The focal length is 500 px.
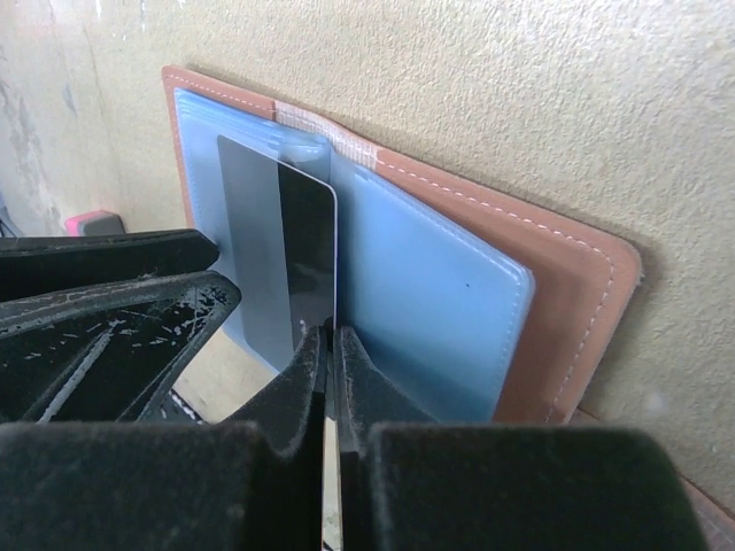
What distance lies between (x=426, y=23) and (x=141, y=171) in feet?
0.574

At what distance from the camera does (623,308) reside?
9.4 centimetres

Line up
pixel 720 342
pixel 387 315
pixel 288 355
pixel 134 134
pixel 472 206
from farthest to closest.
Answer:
pixel 134 134 → pixel 288 355 → pixel 387 315 → pixel 472 206 → pixel 720 342

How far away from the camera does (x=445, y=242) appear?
0.109 meters

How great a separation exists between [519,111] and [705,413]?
0.064 m

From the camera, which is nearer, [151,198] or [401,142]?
[401,142]

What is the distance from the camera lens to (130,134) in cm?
22.4

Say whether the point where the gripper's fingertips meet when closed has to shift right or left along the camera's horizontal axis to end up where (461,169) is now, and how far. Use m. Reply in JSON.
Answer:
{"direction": "right", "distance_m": 0.031}

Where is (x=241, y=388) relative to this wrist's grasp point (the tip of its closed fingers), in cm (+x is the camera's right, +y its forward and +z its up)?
(-5.1, 9.2, -3.8)

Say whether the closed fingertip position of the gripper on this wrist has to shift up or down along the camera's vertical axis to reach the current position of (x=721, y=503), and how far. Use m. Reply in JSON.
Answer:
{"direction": "down", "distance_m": 0.025}

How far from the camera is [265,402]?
86 millimetres

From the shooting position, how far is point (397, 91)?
113 millimetres

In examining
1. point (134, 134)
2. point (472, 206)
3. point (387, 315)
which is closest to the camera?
point (472, 206)

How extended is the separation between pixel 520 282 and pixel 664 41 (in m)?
0.045

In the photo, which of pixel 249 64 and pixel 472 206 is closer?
pixel 472 206

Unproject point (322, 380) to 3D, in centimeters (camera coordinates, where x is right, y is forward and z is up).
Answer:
(-0.9, 9.9, -2.1)

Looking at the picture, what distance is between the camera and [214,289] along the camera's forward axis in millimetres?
142

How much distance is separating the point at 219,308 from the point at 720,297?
0.118 metres

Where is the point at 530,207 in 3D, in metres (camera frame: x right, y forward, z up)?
(0.031, 0.099, 0.013)

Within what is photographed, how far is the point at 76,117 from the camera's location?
268 millimetres

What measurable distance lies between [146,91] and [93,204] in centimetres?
13.6

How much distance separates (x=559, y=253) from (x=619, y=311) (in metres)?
0.015

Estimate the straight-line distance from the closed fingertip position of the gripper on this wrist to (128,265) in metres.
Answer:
0.076

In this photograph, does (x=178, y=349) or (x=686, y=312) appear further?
(x=178, y=349)

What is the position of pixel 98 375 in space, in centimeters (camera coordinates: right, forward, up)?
(-7.4, 13.2, -2.8)

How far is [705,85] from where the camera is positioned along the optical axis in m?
0.075

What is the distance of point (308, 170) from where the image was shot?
13.0cm
